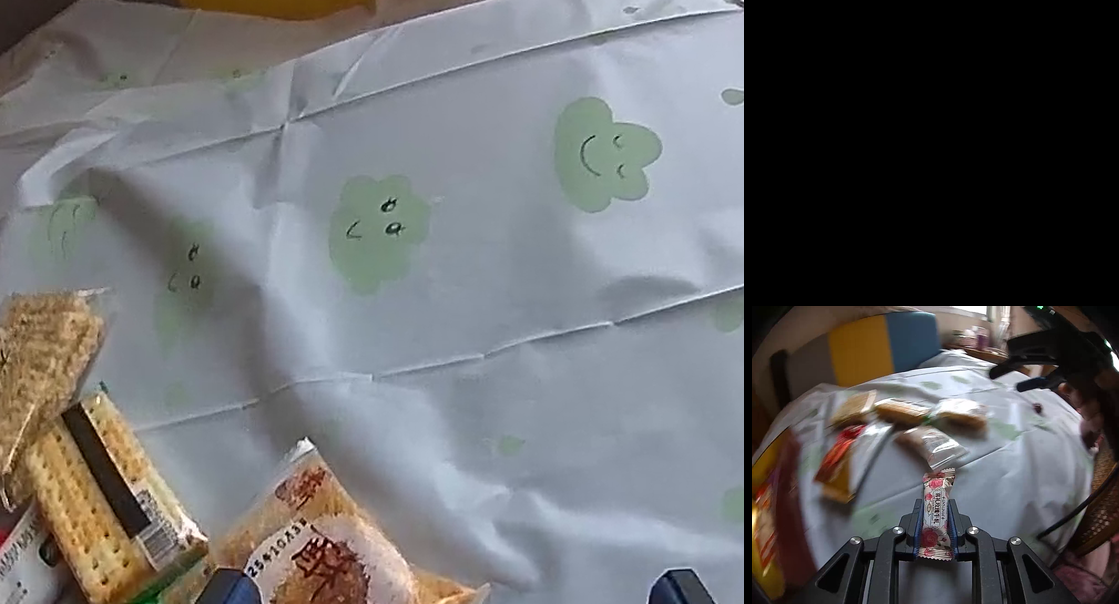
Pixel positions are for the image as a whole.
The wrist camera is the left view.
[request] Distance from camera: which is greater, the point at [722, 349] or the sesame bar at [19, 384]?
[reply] It's the sesame bar at [19, 384].
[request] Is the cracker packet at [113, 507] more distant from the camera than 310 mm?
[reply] no
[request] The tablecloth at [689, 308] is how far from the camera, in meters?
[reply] Around 0.206 m.
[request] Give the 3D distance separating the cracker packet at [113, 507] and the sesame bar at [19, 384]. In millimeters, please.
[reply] About 96 mm, straight-line.
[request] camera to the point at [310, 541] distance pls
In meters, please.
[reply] Estimated at 0.185 m.
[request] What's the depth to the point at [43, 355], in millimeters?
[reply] The depth is 285 mm.
